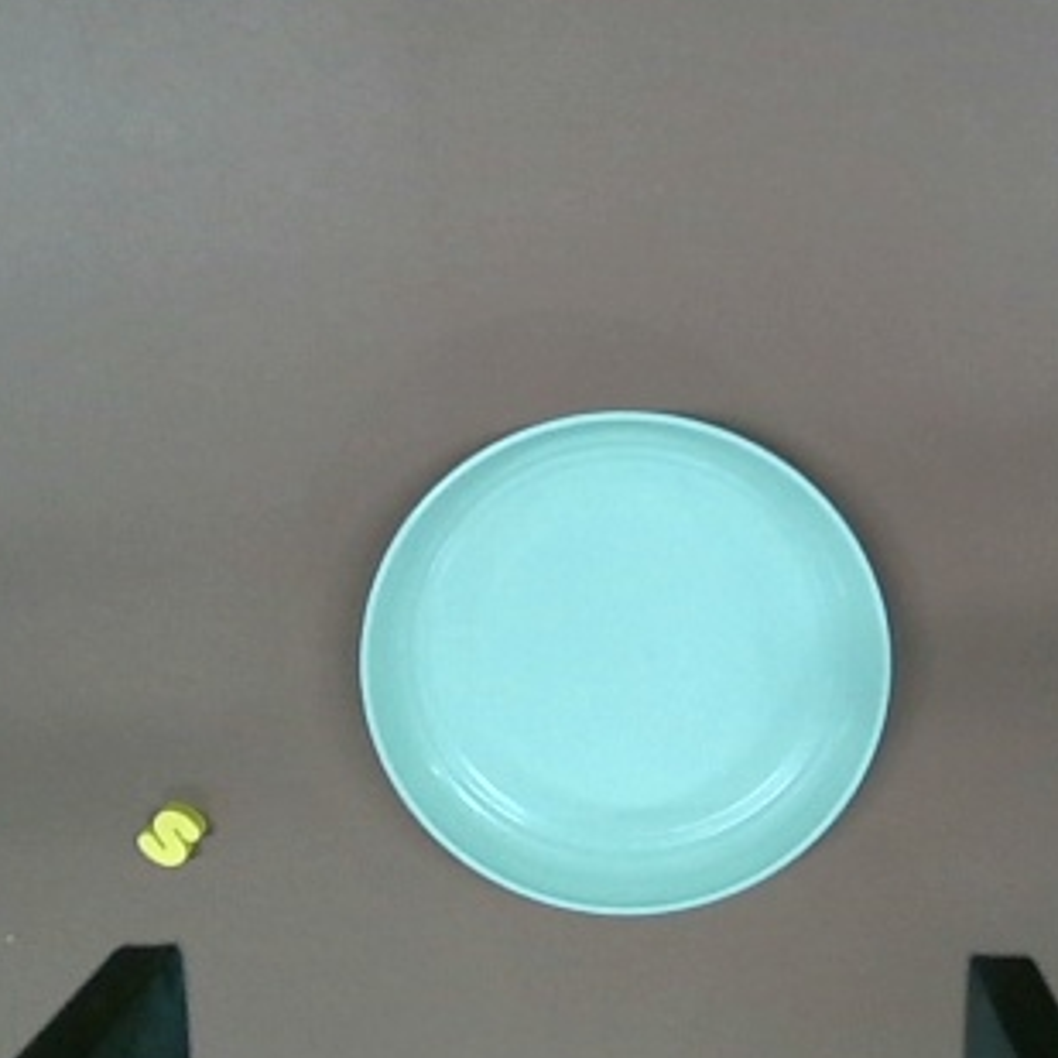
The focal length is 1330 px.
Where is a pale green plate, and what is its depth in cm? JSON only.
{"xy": [624, 665], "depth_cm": 51.6}
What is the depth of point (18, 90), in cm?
47.2
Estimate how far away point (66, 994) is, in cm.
55.4
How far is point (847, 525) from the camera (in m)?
0.483
